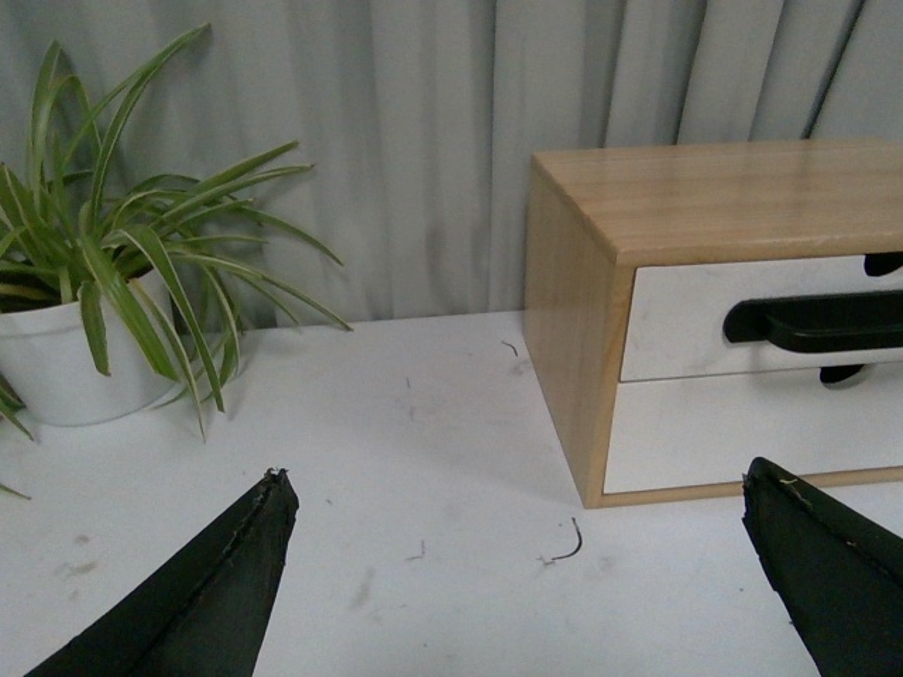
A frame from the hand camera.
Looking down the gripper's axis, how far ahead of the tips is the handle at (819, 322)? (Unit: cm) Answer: About 21.2 cm along the axis.
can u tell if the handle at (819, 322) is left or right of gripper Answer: Right, judging by the image.
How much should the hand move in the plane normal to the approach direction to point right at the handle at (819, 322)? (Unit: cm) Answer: You'd move 20.7 cm right and 8.2 cm down.
